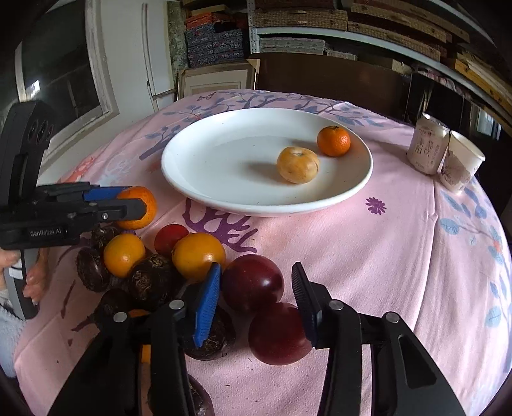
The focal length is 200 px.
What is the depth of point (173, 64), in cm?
106.1
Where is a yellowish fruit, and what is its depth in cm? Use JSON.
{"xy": [297, 164], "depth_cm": 18.1}
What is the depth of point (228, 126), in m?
0.299
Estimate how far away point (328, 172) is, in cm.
21.8
